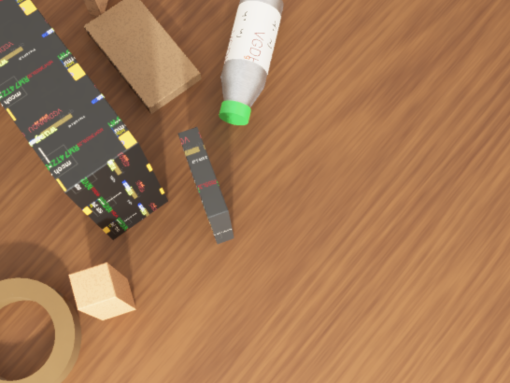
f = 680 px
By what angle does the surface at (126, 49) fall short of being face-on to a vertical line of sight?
0 deg
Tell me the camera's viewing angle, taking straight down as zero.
16 deg
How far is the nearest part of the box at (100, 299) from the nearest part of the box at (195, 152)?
0.093m
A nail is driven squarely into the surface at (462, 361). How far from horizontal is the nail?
90 deg
